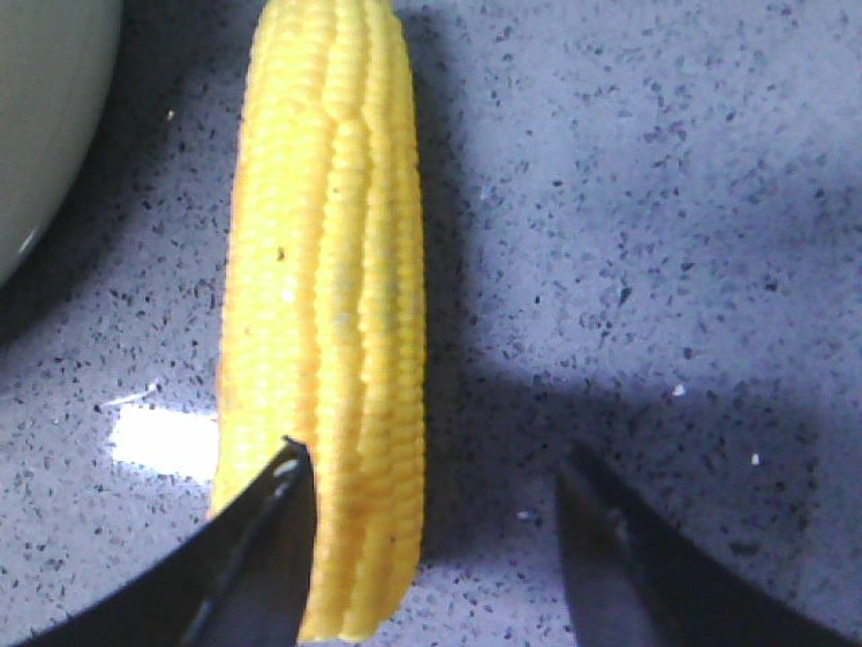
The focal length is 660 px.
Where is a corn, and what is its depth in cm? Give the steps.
Position in the image: (321, 370)
Edges: (224, 316), (423, 322)
Span in pixels = √((423 - 224)² + (322 - 316)²) = 199 px
Physical span ≈ 4.4 cm
Depth = focal length · physical span / span in pixels = 660 · 4.4 / 199 = 14.6 cm
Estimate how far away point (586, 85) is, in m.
0.18
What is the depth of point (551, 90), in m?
0.18
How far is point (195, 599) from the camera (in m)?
0.07
